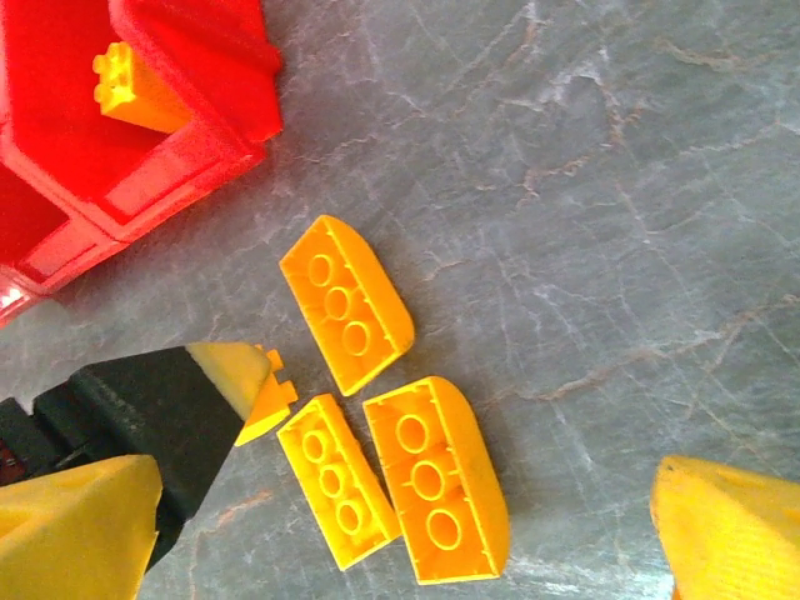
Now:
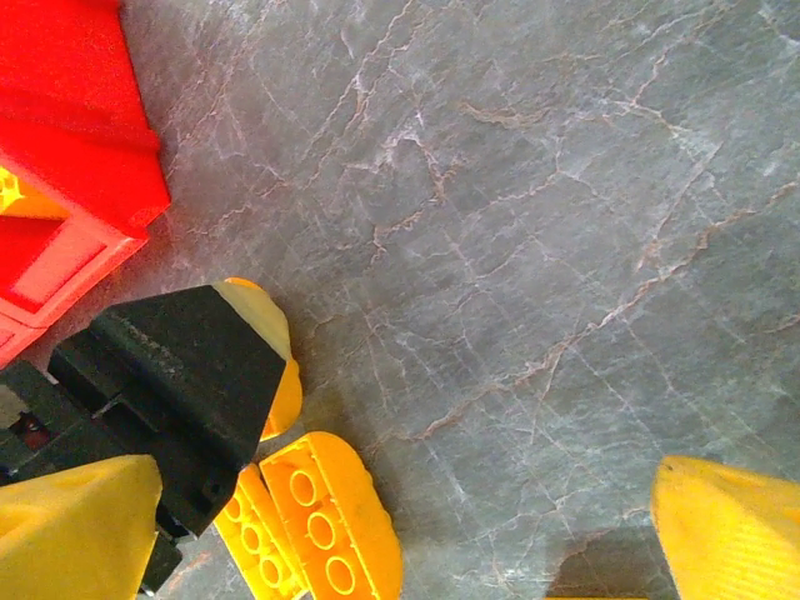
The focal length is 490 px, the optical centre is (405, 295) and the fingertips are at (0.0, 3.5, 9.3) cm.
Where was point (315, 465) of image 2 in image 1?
[433, 410]
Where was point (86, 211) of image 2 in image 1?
[211, 117]
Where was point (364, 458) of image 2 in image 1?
[476, 412]
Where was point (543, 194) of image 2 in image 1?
[750, 147]
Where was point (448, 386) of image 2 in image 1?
[591, 347]
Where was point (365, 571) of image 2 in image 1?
[478, 528]
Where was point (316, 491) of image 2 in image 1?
[429, 438]
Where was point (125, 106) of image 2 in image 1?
[251, 17]
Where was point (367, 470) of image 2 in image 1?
[477, 425]
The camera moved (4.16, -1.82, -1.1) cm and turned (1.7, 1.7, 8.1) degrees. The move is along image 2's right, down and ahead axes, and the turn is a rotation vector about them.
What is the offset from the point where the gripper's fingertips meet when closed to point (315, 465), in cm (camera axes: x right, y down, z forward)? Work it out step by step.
In image 1: (433, 410)
Lens distortion: small
Corrected for the turn = (433, 410) rotated by (-1.7, -1.7, -8.1) degrees = (436, 421)
Shift in x = 436 - 315 = 121 px
Pixels from centre = 436 - 405 = 31 px
Depth = (focal length * move right - pixels from centre * move ahead) / shift = (490 * 4.16 - 31 * (-1.1)) / 121 = (2038.4 - (-34.1)) / 121 = 2072.5 / 121 = 17.1 cm
Right of the camera = (x - centre x) * depth / focal length = (315 - 405) * 17.1 / 490 = -3.1 cm
Down from the camera = (y - centre y) * depth / focal length = (465 - 295) * 17.1 / 490 = 5.9 cm
Offset = (right, down, depth) - fingertips = (-3.1, 5.9, 17.1) - (0.0, 3.5, 9.3) = (-3.1, 2.4, 7.8) cm
Would closing now pinch that exact spot? no
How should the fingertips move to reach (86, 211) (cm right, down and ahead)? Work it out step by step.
In image 1: (211, 117)
Lens distortion: small
Corrected for the turn = (211, 117) rotated by (-1.7, -1.7, -8.1) degrees = (174, 161)
Shift in x = 174 - 86 = 88 px
Pixels from centre = 174 - 405 = -231 px
Depth = (focal length * move right - pixels from centre * move ahead) / shift = (490 * 4.16 - (-231) * (-1.1)) / 88 = (2038.4 - 254.1) / 88 = 1784.3 / 88 = 20.3 cm
Right of the camera = (x - centre x) * depth / focal length = (86 - 405) * 20.3 / 490 = -13.2 cm
Down from the camera = (y - centre y) * depth / focal length = (211 - 295) * 20.3 / 490 = -3.5 cm
Offset = (right, down, depth) - fingertips = (-13.2, -3.5, 20.3) - (0.0, 3.5, 9.3) = (-13.2, -7.0, 11.0) cm
Would closing now pinch that exact spot? no
